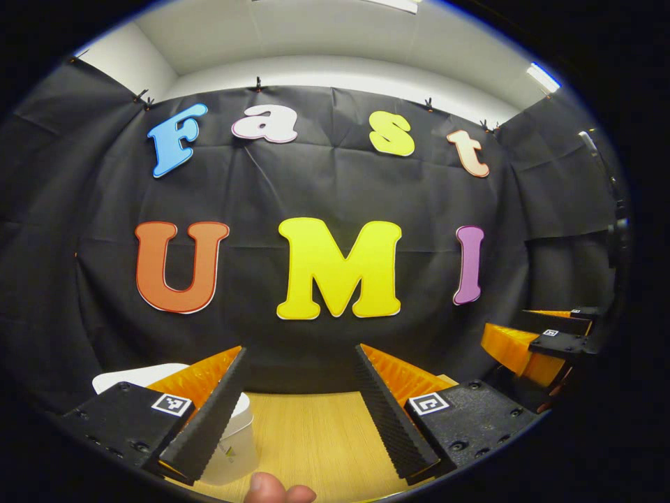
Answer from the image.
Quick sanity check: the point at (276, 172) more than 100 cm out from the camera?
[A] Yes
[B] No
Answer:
[B] No
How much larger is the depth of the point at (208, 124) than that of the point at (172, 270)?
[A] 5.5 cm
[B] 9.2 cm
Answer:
[B] 9.2 cm
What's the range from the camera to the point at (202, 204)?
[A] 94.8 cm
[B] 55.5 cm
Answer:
[B] 55.5 cm
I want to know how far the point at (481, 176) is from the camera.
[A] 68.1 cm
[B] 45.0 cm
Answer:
[A] 68.1 cm
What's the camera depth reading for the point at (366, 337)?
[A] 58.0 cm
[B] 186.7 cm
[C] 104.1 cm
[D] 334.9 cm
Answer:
[A] 58.0 cm
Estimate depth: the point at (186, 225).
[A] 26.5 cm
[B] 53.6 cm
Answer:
[B] 53.6 cm
